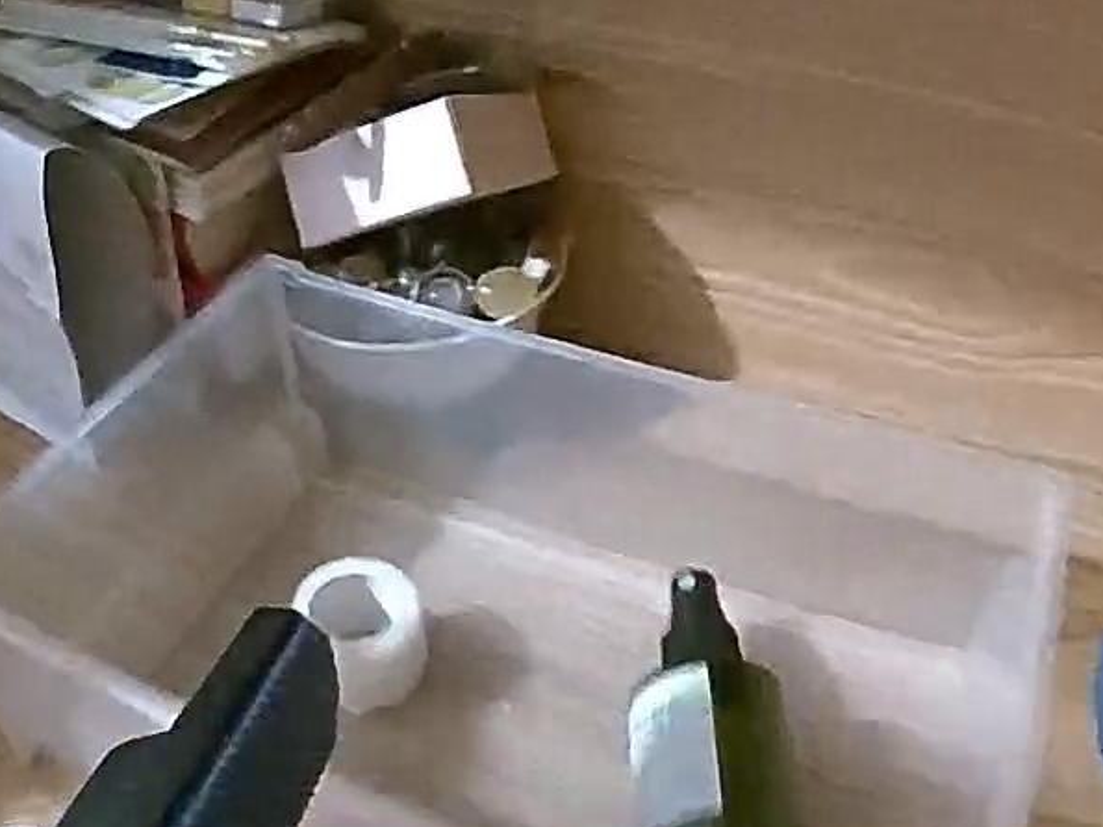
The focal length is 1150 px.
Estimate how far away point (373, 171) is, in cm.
36.7
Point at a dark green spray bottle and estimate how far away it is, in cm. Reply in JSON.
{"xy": [705, 729], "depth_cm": 26.3}
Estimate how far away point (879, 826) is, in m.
0.288
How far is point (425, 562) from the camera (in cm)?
35.7
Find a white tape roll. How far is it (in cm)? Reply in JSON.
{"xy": [364, 605], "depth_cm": 31.2}
